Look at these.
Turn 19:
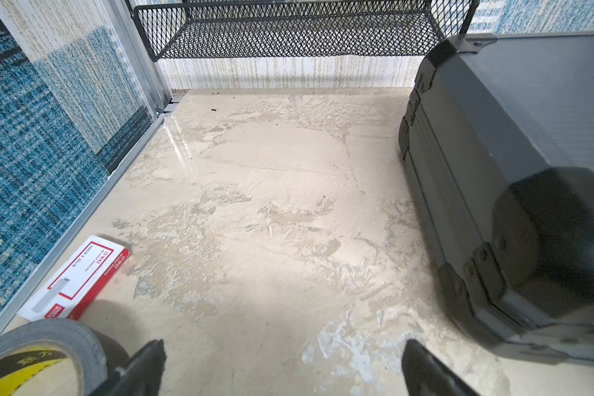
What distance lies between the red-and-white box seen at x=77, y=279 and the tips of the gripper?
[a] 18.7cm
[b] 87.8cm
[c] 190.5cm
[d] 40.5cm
a
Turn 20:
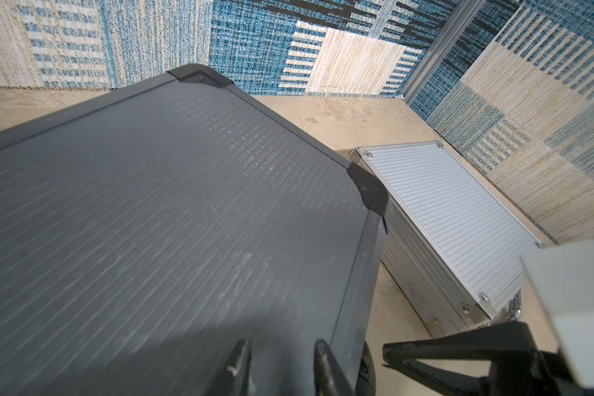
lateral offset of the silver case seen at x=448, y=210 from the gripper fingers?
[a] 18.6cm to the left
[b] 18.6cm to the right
b
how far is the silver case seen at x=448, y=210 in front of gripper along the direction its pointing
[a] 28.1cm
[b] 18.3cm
b
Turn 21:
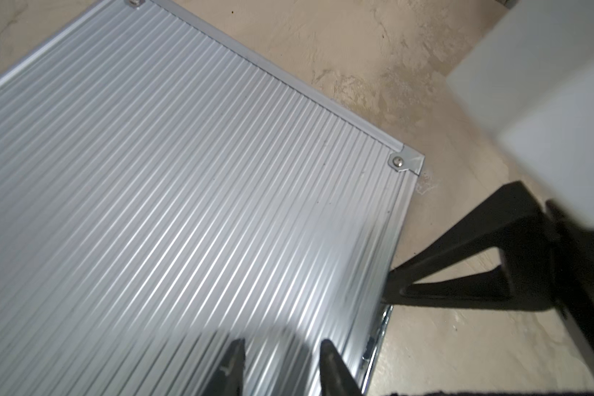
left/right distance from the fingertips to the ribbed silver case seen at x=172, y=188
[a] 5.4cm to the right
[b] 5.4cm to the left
b
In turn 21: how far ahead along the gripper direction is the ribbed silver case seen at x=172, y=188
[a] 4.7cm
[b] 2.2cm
a
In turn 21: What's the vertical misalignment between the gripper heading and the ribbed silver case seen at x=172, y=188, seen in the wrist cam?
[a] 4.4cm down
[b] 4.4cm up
b
